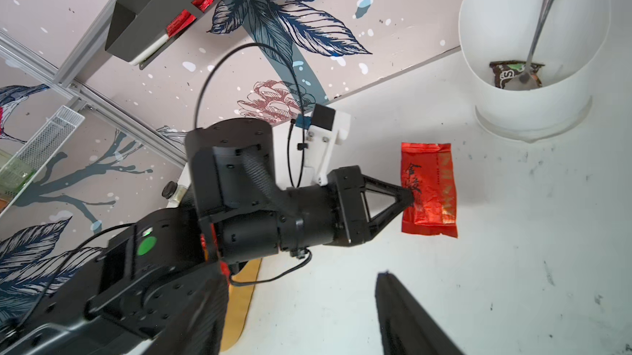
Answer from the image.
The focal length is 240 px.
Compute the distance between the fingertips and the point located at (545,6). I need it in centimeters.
38.2 centimetres
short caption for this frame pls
Robot arm reaching a red packet
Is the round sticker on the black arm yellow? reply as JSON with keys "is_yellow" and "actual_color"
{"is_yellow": false, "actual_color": "green"}
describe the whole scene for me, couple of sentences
A black robot arm reaches over a white, slightly marked tabletop, with its gripper at a shiny red packet. A white container holding a dark wrapper and a thin metallic handle stands on the right. Behind the table is a pale wall with a leaf and branch pattern, plus some metal framing and a bin on the left.
